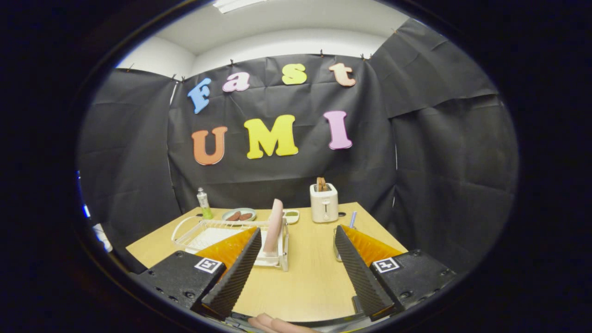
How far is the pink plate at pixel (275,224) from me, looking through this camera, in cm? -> 36.3 cm
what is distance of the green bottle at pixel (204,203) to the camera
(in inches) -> 27.0 in
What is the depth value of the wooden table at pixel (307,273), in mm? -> 321 mm
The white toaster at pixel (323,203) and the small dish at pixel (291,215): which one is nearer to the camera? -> the white toaster
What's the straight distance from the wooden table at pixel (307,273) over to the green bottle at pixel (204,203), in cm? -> 67.7 cm
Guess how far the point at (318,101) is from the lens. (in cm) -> 93.8 cm
